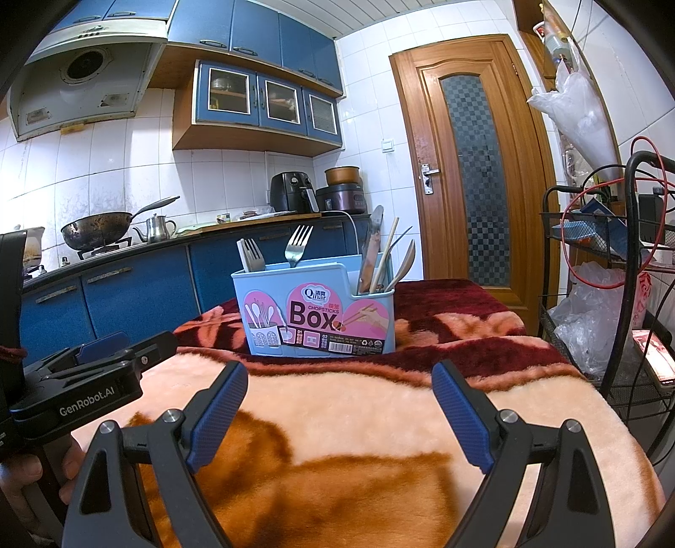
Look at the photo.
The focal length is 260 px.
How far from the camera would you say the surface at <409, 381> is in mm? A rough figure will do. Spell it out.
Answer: Two hundred eighteen millimetres
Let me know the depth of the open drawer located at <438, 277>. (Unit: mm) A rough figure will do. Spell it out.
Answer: Not in frame
